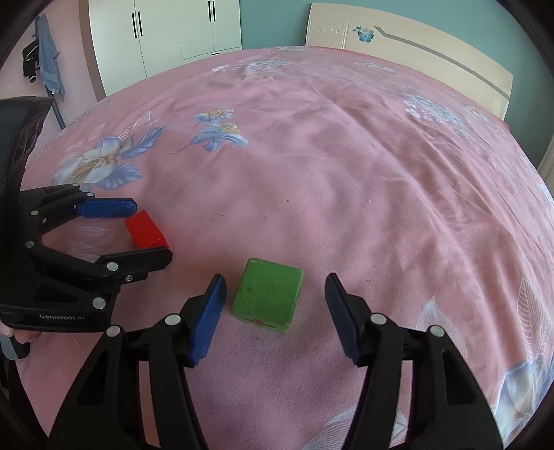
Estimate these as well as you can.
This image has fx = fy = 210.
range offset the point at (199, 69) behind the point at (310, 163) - 41.0 cm
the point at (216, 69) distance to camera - 56.9 cm
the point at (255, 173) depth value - 18.1 cm
